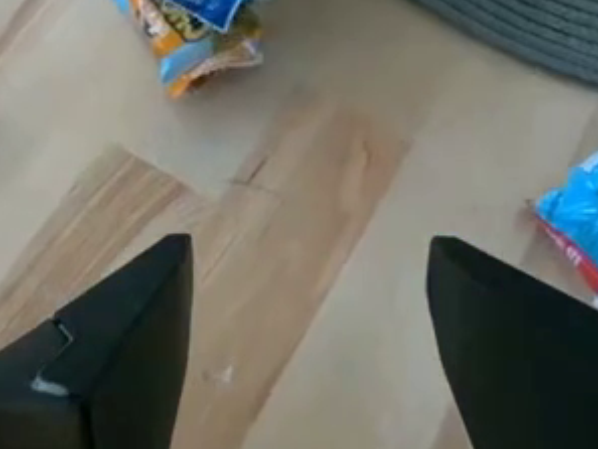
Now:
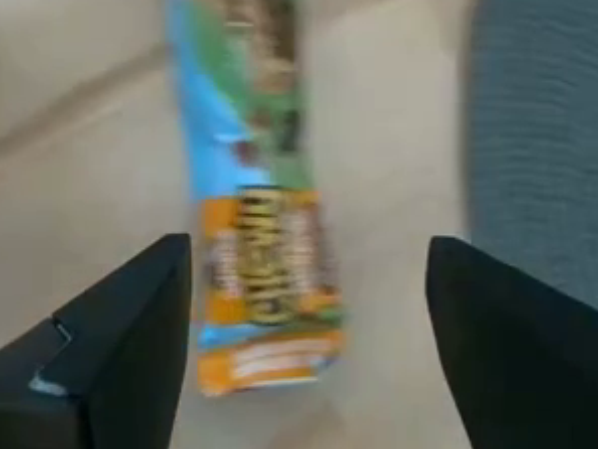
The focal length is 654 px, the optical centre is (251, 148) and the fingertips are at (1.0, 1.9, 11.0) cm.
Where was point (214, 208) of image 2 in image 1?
out of view
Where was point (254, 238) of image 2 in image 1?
out of view
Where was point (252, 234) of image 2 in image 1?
out of view
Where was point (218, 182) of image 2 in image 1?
out of view
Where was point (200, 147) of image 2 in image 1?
out of view
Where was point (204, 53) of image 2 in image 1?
out of view
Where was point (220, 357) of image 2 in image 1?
[180, 78]
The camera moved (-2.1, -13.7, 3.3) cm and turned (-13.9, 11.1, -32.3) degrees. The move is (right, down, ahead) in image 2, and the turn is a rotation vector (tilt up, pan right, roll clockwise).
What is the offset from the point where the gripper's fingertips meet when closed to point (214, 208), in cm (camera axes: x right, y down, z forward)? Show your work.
Same point in image 1: out of view, so can't triangulate
Depth: about 15.8 cm
Right of the camera = (x - centre x) * depth / focal length = (214 - 251) * 15.8 / 654 = -0.9 cm
Down from the camera = (y - centre y) * depth / focal length = (208 - 148) * 15.8 / 654 = 1.4 cm
Offset = (right, down, depth) - fingertips = (-0.9, 1.4, 15.8) - (1.0, 1.9, 11.0) = (-1.9, -0.5, 4.8) cm
Between the fingers? no
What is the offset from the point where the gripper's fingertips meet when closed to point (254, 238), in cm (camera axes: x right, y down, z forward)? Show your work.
Same point in image 1: out of view, so can't triangulate
Depth: about 15.7 cm
Right of the camera = (x - centre x) * depth / focal length = (254 - 251) * 15.7 / 654 = 0.1 cm
Down from the camera = (y - centre y) * depth / focal length = (238 - 148) * 15.7 / 654 = 2.2 cm
Offset = (right, down, depth) - fingertips = (0.1, 2.2, 15.7) - (1.0, 1.9, 11.0) = (-0.9, 0.3, 4.7) cm
Between the fingers? no
